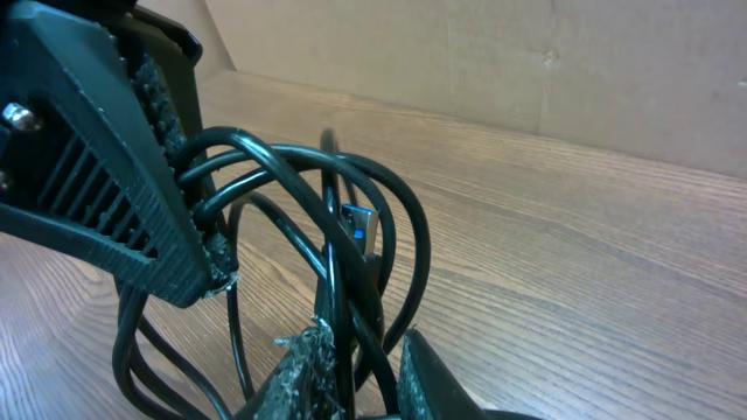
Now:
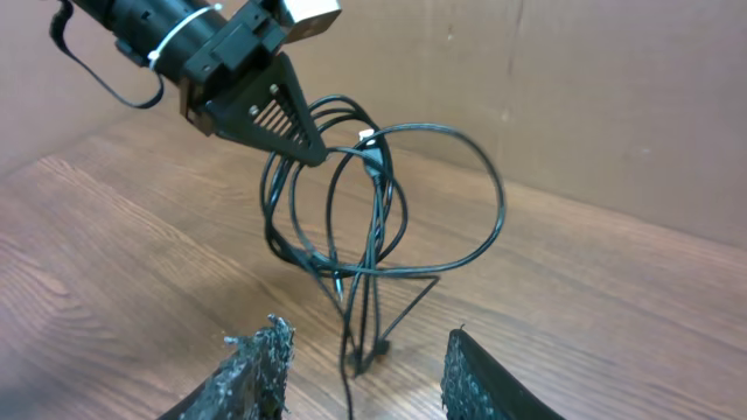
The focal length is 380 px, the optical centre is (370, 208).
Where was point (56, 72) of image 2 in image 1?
hidden
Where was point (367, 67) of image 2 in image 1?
[386, 22]
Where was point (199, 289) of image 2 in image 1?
hidden
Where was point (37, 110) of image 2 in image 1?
hidden
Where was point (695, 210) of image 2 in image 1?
out of view
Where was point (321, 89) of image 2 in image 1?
[342, 53]
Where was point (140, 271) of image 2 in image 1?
hidden
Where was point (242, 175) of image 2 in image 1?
hidden
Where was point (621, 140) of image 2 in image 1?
[707, 76]
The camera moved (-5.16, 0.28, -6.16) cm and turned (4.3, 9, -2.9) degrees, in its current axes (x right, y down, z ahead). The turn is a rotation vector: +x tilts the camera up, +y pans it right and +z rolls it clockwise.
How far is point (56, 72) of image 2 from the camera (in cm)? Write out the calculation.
Same point in image 1: hidden, so can't triangulate
Depth ≈ 81.6 cm
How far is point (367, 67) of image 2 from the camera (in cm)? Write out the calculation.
Same point in image 1: (386, 22)
Lens distortion: small
Without the rotation = (386, 22) rotated by (-4.3, -9, 2.9) degrees = (335, 55)
Parallax in x = 335 − 367 = -32 px
Pixels from centre = 335 − 370 = -35 px
Depth = (focal length × move right − pixels from centre × move ahead) ÷ parallax = (380 × (-5.16) − (-35) × (-6.16)) ÷ (-32) = (-1960.8 − 215.6) ÷ (-32) = -2176.4 ÷ (-32) = 68.0 cm
